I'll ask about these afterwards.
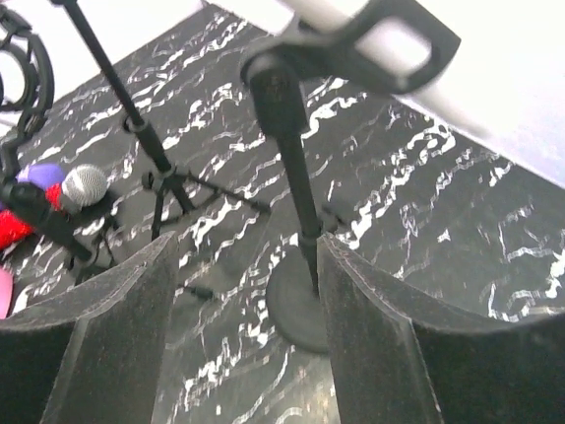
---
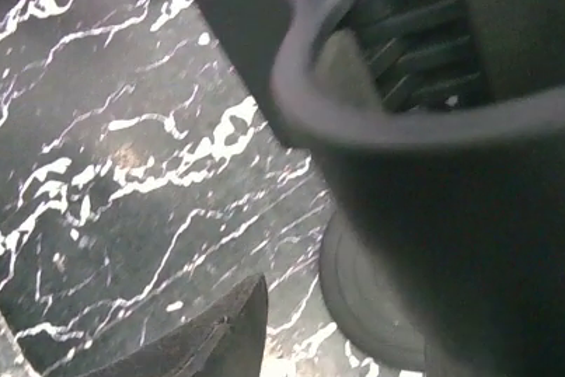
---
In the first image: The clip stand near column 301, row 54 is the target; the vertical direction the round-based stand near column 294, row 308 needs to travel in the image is up.
